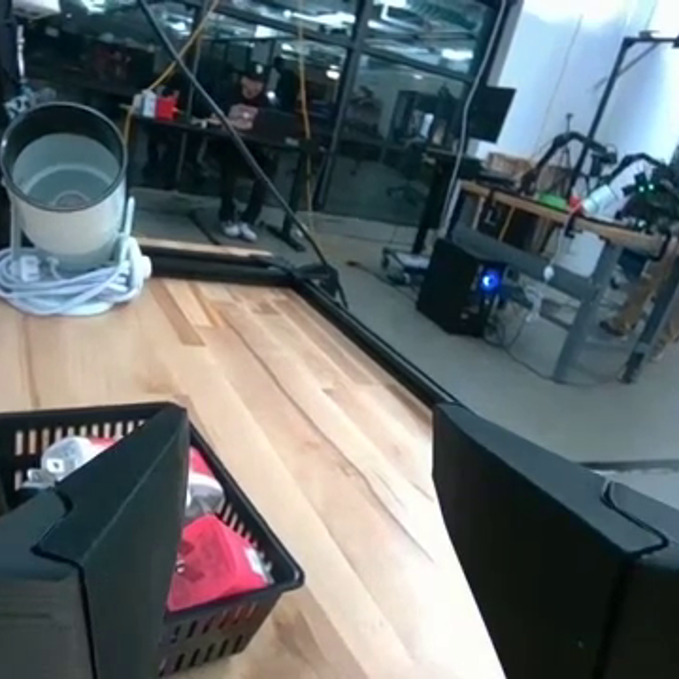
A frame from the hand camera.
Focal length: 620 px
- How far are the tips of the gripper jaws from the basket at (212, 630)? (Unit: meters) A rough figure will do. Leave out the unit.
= 0.18
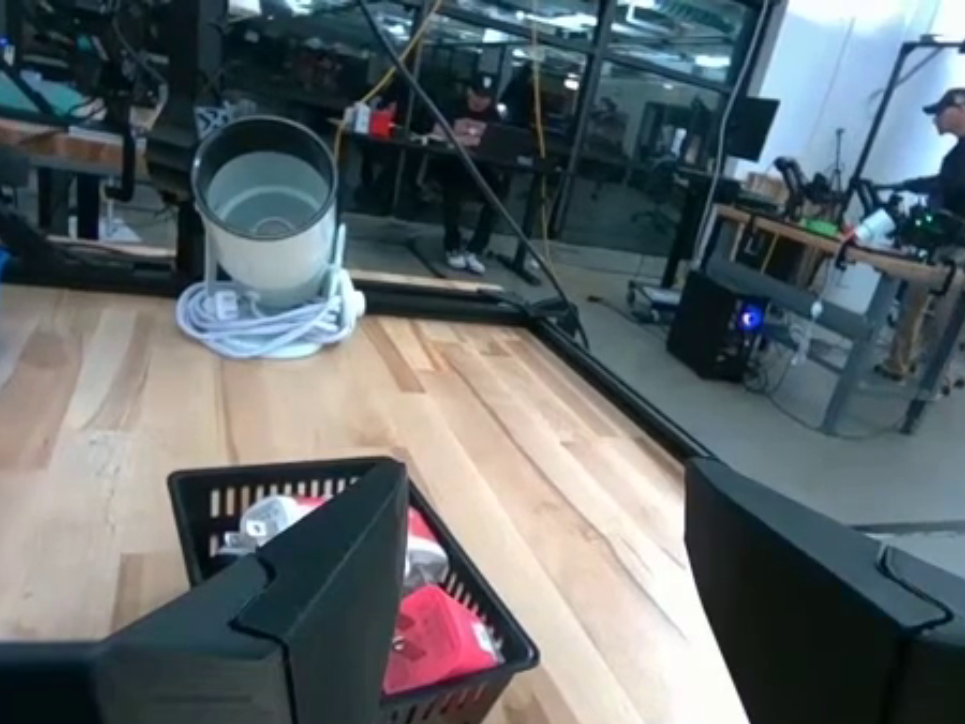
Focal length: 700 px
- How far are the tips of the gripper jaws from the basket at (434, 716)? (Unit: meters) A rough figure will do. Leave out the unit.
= 0.18
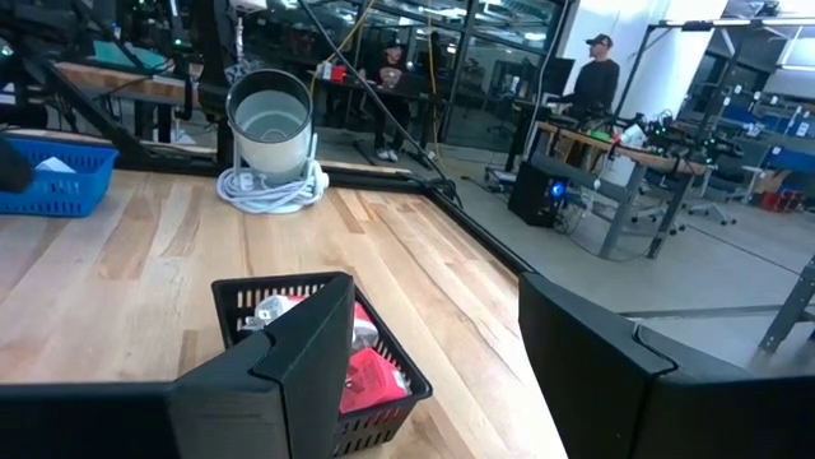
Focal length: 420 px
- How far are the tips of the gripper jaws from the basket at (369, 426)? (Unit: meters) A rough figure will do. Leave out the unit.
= 0.18
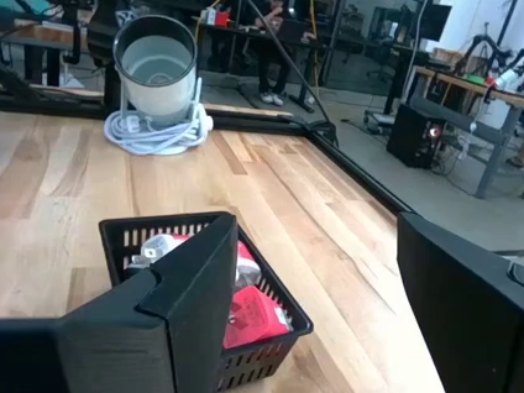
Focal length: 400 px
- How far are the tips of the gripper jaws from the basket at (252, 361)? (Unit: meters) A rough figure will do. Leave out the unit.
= 0.18
